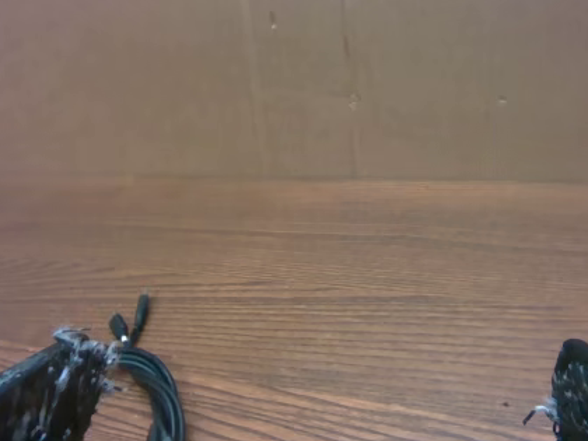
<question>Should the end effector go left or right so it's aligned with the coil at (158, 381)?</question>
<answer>left</answer>
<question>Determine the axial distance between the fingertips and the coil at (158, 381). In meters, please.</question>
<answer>about 0.163 metres</answer>
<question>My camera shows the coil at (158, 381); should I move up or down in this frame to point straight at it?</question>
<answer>down</answer>
